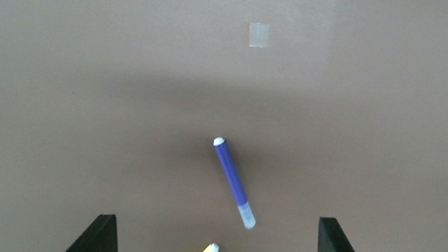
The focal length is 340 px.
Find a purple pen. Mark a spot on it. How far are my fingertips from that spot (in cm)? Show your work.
Where the fingertips would meet: pixel (218, 224), depth ≈ 16.4 cm
Purple pen: pixel (221, 148), depth ≈ 44.8 cm
Forward = object depth - fingertip depth = 44.8 - 16.4 = 28.4 cm
Right of the fingertips ≈ -1.5 cm
Down from the fingertips ≈ 0.7 cm
Straight-line distance = √(forward² + right² + down²) = √(28.4² + (-1.5)² + 0.7²) = 28.4 cm
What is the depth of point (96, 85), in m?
0.44
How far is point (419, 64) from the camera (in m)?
0.44
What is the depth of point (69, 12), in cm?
42.4
